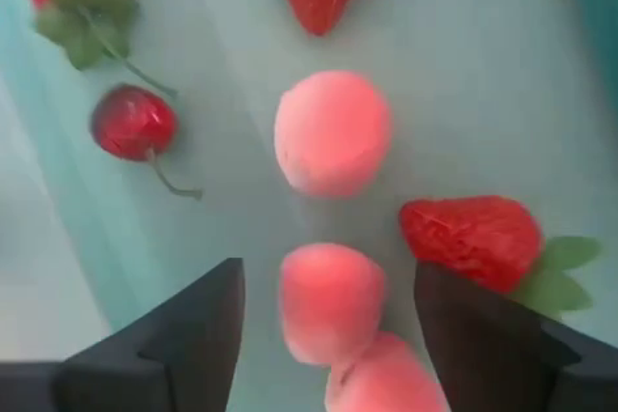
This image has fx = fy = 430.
To get the red cherry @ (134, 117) over to the red strawberry @ (474, 234), would it have to go right or left in the image? Answer in JSON. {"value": "right"}
fingertips past the red cherry after moving the gripper 50mm forward? Answer in JSON. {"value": true}
In the image, is the red strawberry @ (474, 234) up or down from the red cherry? Answer in JSON. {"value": "down"}
